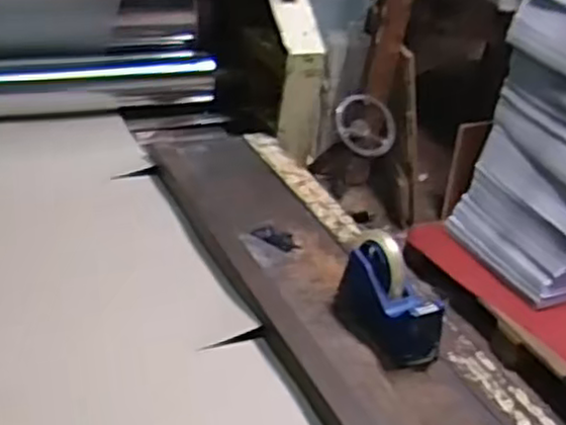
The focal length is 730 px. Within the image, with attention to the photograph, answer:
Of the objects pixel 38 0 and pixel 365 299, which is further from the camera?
pixel 38 0

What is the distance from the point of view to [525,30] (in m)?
2.245

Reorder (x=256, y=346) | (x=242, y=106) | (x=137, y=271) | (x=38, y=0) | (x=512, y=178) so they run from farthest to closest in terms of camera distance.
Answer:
(x=512, y=178)
(x=242, y=106)
(x=38, y=0)
(x=137, y=271)
(x=256, y=346)

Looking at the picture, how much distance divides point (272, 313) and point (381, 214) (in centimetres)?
200.7

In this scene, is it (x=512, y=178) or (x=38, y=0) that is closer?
(x=38, y=0)

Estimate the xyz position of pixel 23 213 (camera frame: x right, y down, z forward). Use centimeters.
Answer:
(-40.8, 0.1, 113.4)

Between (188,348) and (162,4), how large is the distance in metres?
0.841

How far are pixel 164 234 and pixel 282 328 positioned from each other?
0.306 meters

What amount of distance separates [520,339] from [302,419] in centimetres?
153.6

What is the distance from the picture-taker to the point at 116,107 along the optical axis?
1.451 meters

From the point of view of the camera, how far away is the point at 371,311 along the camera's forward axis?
3.095 feet

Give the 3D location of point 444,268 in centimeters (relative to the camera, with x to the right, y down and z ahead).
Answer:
(54.5, 19.4, 252.8)

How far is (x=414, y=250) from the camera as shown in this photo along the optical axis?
2.646 meters

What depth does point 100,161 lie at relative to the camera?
129.1 centimetres

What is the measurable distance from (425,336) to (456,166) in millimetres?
2017

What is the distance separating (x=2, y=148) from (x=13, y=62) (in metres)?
0.217

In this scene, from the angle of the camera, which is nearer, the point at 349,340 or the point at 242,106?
the point at 349,340

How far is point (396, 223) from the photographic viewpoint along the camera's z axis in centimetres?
289.3

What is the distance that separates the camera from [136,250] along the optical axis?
1.070 metres

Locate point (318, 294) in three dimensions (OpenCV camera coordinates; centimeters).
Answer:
(4.9, 11.6, 102.2)

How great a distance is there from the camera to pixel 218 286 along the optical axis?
38.75 inches

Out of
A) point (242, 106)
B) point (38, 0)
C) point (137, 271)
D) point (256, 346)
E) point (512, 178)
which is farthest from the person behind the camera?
point (512, 178)

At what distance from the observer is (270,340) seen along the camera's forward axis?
910mm
